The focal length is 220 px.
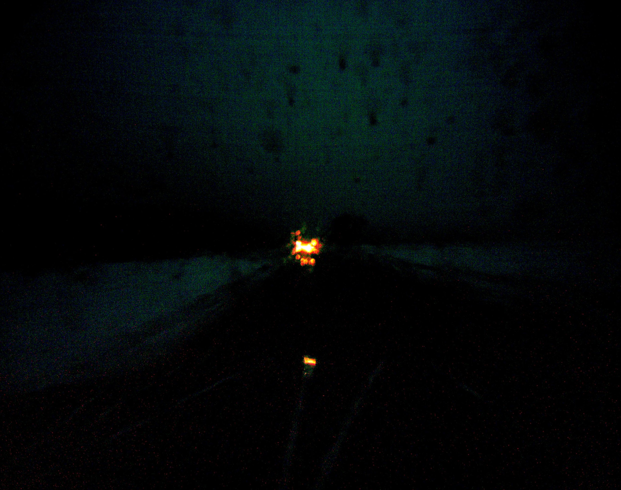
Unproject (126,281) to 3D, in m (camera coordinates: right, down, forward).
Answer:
(-12.52, 2.31, 14.71)

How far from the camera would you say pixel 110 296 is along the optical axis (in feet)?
32.6

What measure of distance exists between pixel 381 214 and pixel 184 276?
53.8ft

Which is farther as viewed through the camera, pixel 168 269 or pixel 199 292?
pixel 168 269

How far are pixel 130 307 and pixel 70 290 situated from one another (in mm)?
7822

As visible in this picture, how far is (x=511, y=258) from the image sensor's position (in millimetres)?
16753

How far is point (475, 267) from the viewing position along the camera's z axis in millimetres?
13227

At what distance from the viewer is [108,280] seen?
15.8 metres

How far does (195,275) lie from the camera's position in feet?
53.5

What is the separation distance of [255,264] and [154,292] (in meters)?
15.4

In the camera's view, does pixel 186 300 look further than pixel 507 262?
No

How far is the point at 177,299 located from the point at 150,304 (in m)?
0.89

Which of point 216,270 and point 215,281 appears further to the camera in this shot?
point 216,270

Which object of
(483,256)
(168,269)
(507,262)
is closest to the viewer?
(507,262)

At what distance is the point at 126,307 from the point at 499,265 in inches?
764

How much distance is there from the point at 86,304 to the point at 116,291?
2879 mm

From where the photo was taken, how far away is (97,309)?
304 inches

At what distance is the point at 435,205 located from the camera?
7536mm

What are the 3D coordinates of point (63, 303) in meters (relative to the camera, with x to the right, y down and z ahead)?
(-9.86, 2.21, 8.66)

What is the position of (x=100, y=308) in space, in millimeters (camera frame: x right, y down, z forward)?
(-7553, 2184, 7783)

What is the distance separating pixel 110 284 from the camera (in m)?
13.3

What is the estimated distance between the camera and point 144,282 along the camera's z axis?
14.0 m

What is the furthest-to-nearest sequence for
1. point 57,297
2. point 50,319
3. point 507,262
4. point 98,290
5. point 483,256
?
point 483,256 → point 507,262 → point 98,290 → point 57,297 → point 50,319
